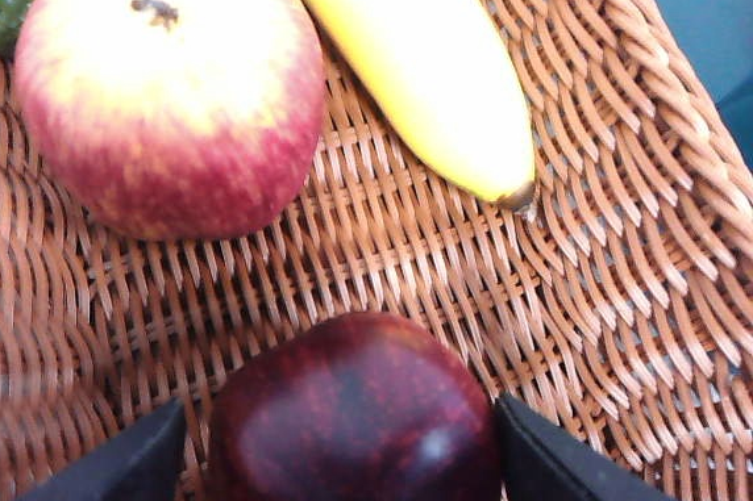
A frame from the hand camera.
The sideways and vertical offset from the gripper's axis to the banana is 1.9 cm right and 6.6 cm up.
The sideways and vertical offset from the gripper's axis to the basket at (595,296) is 7.0 cm right and 0.5 cm up.
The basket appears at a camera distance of 16.9 cm.
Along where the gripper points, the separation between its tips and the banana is 6.4 cm.
